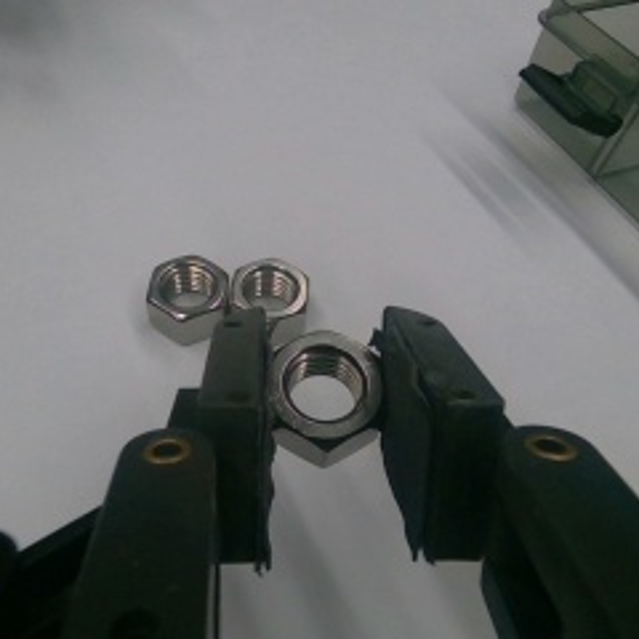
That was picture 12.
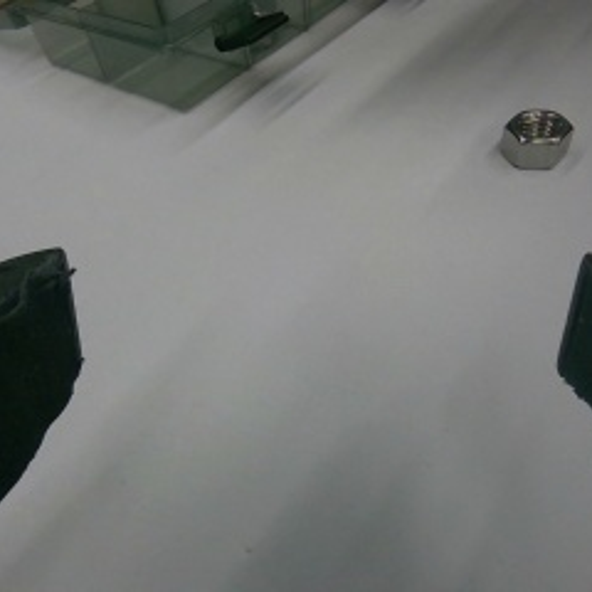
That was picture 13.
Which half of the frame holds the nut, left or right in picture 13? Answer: right
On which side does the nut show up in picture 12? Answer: left
